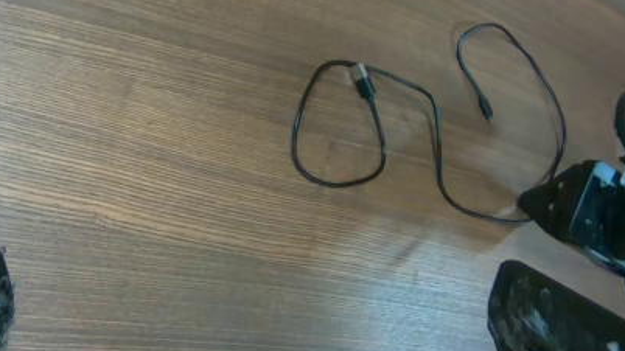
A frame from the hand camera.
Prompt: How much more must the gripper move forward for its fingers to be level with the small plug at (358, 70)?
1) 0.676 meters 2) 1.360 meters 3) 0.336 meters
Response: 3) 0.336 meters

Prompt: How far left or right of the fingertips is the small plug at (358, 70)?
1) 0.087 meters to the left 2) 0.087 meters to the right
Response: 2) 0.087 meters to the right

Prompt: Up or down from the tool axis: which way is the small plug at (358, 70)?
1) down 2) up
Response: 1) down

